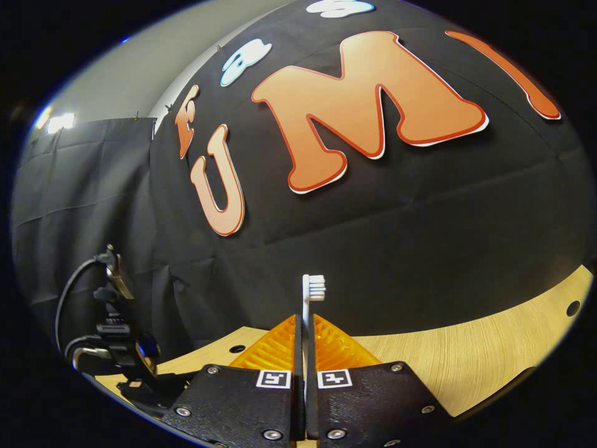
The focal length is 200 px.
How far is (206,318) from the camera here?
677 mm

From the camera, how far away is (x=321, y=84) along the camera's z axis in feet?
0.861

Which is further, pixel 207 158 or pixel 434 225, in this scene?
pixel 207 158

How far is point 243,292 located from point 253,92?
0.620 m

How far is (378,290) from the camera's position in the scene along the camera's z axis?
12.07 inches

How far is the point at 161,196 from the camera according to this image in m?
0.718

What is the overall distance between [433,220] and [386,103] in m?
0.206

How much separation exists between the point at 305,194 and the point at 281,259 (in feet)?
0.578

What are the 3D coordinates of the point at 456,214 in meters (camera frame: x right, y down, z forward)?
(0.219, -0.017, 0.208)

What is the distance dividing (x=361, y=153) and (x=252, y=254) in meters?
0.365

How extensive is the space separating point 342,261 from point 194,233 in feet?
1.835

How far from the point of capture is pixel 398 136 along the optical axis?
0.740 ft

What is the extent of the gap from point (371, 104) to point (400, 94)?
0.168 feet

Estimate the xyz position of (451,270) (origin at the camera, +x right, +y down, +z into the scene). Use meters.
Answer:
(0.234, 0.080, 0.226)

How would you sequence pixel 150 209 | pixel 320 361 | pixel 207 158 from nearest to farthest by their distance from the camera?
pixel 320 361
pixel 207 158
pixel 150 209

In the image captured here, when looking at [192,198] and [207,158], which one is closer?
[207,158]

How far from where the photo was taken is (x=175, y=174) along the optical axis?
2.231 feet

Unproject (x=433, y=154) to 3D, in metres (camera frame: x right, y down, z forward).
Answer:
(0.182, -0.109, 0.206)

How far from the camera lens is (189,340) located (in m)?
0.674

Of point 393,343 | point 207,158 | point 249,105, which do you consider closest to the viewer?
point 393,343

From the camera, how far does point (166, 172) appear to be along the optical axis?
0.706m

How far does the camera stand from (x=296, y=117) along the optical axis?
306mm

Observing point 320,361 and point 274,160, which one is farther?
point 274,160
